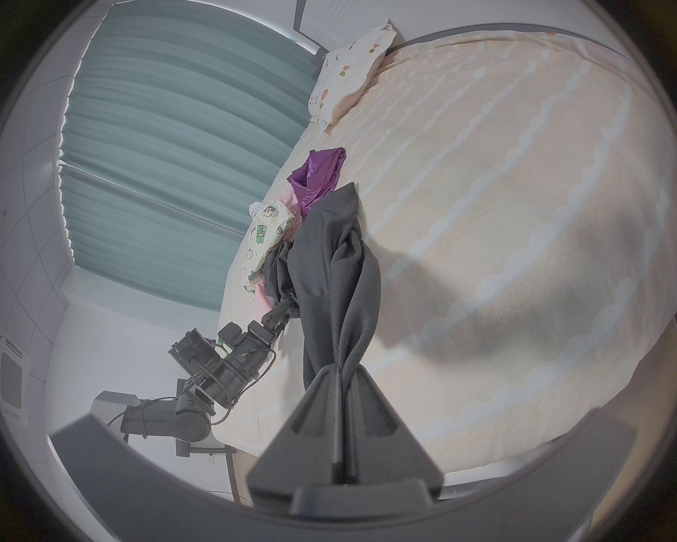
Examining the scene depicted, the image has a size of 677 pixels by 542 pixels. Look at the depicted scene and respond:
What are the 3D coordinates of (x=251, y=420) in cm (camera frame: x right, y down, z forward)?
(-23.7, 40.6, 38.1)

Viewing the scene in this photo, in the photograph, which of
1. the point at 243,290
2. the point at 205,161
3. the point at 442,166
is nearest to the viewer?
the point at 442,166

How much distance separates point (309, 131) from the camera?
851 mm

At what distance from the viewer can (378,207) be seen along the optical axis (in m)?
0.250

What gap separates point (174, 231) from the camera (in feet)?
4.902

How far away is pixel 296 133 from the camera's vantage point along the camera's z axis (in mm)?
1246

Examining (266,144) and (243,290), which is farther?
(266,144)

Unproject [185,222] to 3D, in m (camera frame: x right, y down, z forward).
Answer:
(-1.553, -0.500, 1.478)

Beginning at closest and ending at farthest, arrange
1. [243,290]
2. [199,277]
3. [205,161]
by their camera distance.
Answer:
1. [243,290]
2. [205,161]
3. [199,277]

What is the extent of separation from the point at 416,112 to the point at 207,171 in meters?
1.713

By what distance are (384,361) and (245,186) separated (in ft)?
5.837

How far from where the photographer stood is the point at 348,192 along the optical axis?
0.956 feet

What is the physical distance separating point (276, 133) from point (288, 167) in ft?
2.198

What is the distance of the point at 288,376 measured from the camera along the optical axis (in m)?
0.304

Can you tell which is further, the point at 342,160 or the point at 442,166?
the point at 342,160

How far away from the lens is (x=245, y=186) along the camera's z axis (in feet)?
4.741

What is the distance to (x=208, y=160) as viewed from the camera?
117.1 centimetres

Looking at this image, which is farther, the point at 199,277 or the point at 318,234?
the point at 199,277

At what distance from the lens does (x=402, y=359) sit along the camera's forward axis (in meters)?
0.159

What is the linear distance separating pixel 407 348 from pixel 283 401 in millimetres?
275

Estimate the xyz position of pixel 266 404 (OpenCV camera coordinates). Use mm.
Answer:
(-162, 299, 338)

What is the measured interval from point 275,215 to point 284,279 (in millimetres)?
201
